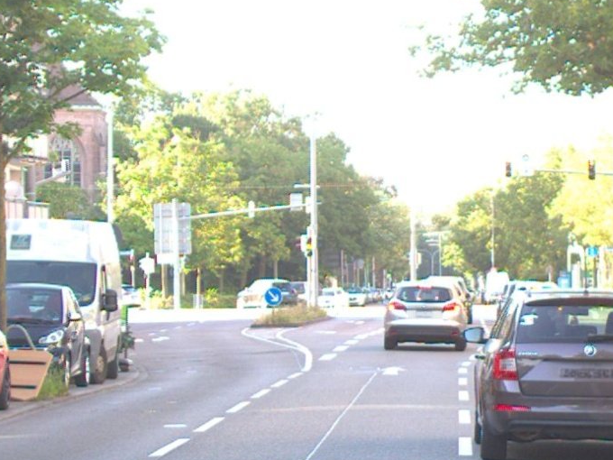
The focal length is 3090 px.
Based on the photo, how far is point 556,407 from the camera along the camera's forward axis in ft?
80.7

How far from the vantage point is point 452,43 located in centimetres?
5455

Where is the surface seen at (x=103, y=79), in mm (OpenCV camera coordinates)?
(-2752, -2028, 41966)

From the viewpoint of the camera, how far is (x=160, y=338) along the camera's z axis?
59.7 meters

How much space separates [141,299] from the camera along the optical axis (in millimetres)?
49571

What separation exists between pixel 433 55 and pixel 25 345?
1840cm

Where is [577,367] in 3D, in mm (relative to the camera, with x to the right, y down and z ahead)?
(2156, 1090, 24591)

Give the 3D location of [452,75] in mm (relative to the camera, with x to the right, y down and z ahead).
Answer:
(2627, -2783, 55950)

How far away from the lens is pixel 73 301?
47023mm

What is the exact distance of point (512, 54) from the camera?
2070 inches

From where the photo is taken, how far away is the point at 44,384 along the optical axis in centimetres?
4111

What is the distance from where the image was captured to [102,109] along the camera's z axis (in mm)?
42235

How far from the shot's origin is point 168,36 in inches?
1601
